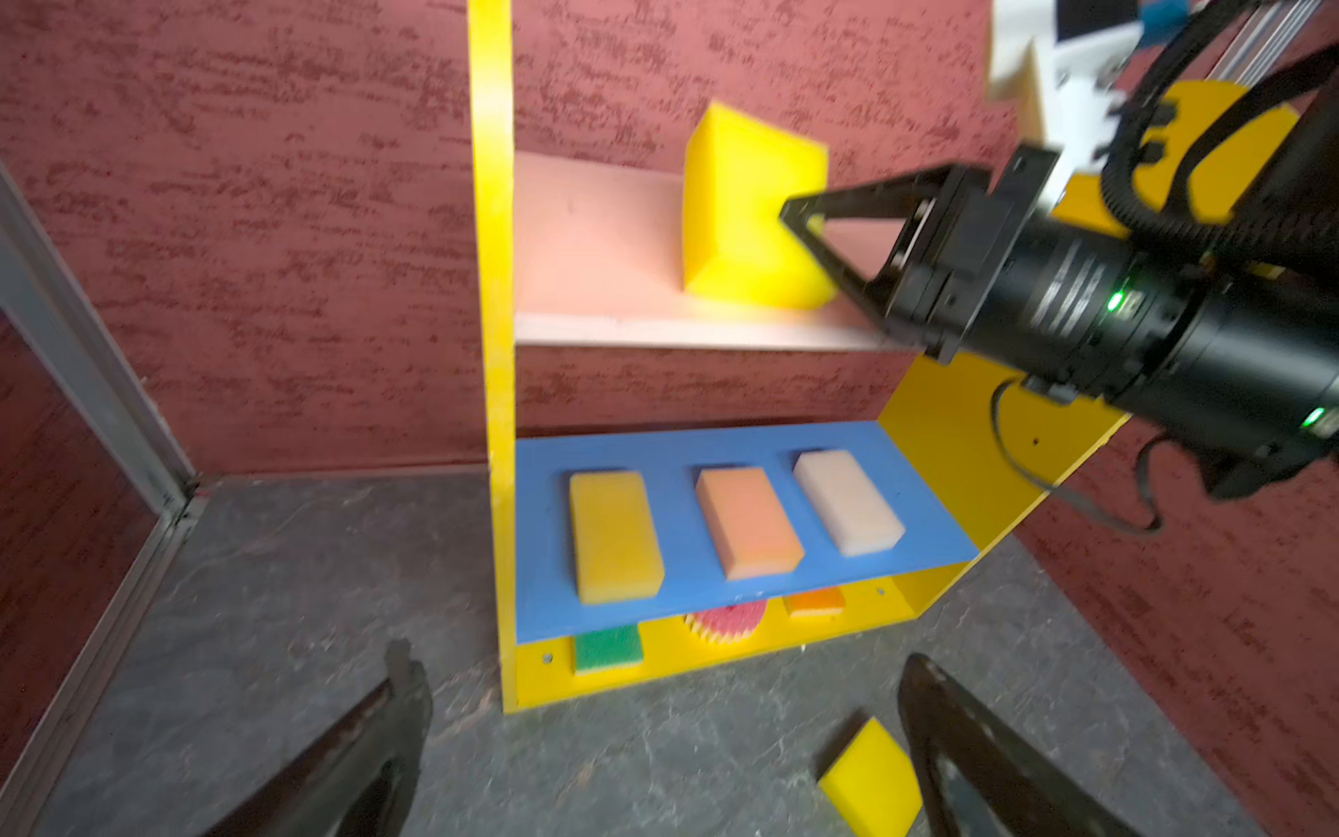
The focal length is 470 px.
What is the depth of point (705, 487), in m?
0.470
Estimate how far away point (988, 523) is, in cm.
50.7
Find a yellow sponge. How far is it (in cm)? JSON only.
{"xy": [750, 164], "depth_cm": 23.2}
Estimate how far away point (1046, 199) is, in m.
0.181
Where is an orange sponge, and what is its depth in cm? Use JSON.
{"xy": [760, 547], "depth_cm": 42.7}
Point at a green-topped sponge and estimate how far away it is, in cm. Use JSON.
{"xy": [602, 649], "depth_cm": 47.7}
